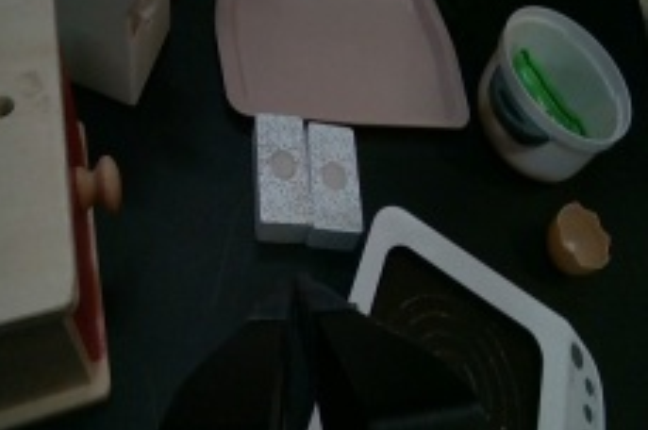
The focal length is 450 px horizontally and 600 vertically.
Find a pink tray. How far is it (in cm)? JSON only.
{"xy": [318, 41], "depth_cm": 44.8}
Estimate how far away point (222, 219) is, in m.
0.34
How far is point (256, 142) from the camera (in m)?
0.35
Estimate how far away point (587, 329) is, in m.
0.37
